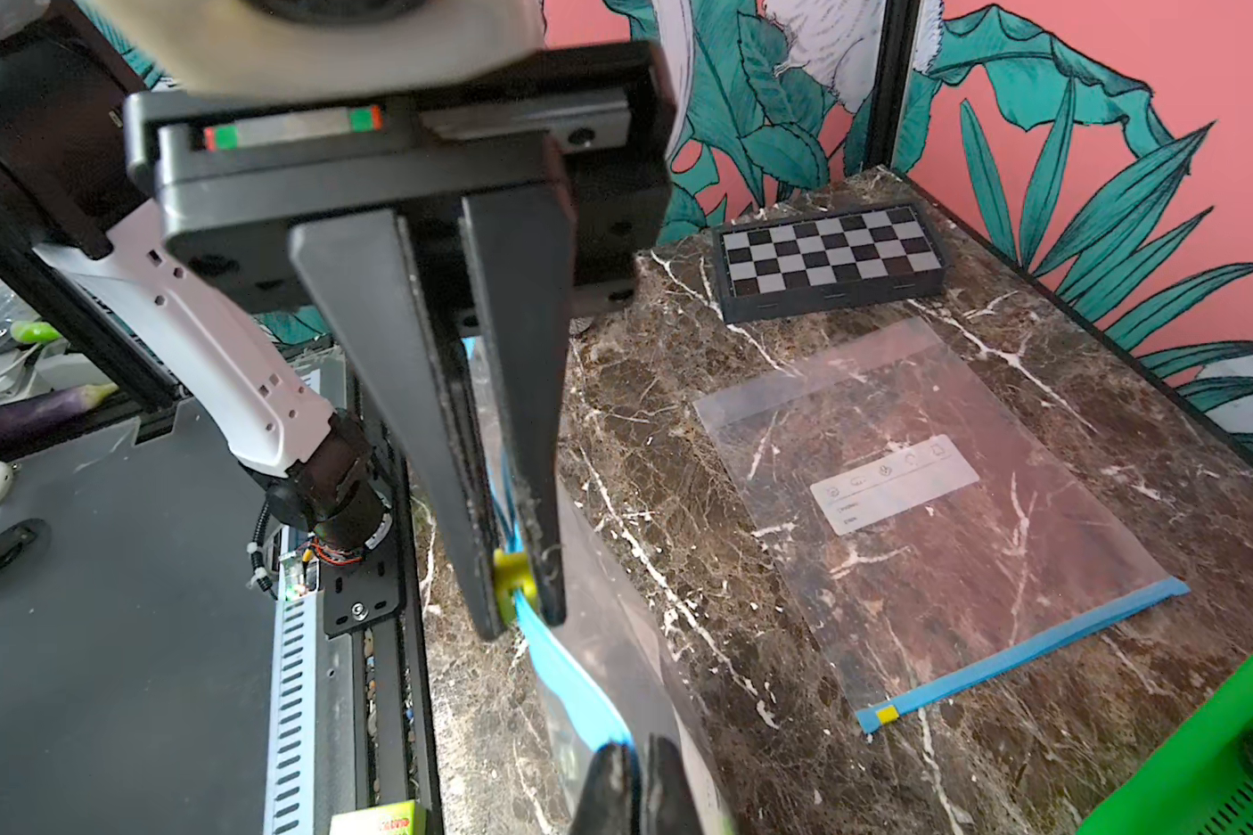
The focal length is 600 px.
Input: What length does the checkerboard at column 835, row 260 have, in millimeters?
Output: 242
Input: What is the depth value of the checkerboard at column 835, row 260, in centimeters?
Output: 67.5
